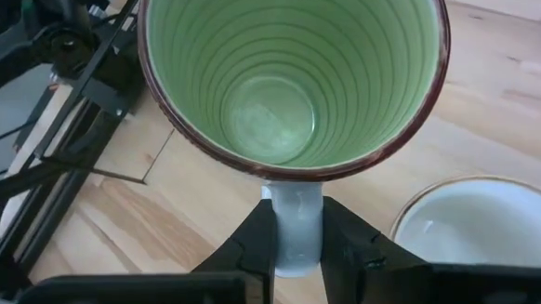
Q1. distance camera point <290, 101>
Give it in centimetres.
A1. 14.1

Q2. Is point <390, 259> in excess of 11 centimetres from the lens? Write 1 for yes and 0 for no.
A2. 0

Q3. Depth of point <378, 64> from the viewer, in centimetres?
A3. 10.6

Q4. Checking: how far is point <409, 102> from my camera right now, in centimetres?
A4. 8.9

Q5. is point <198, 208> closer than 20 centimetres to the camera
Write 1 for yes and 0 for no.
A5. 0

